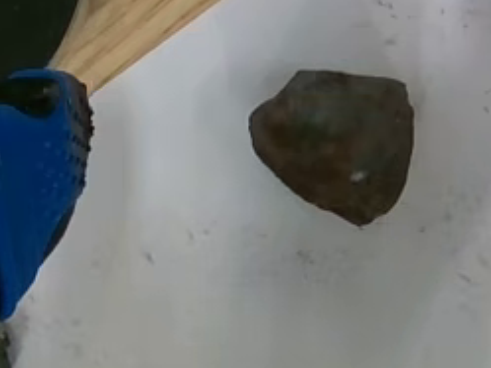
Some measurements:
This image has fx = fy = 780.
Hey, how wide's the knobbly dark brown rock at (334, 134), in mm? 25
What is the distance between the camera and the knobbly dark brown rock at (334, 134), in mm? 113
